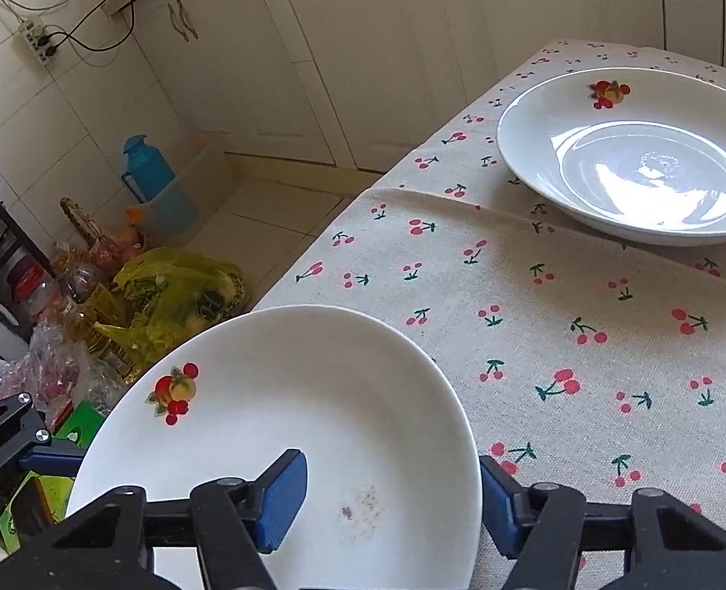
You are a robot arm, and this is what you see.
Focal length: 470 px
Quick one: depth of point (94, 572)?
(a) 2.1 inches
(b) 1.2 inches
a
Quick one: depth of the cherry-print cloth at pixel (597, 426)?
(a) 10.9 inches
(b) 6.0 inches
b
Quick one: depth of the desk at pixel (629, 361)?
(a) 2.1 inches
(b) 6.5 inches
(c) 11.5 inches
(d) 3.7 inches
b
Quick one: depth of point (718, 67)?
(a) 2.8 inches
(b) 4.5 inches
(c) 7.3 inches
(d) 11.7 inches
d
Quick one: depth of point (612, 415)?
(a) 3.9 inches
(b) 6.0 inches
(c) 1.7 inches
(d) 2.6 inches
b
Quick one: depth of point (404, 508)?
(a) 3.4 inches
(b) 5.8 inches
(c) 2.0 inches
b
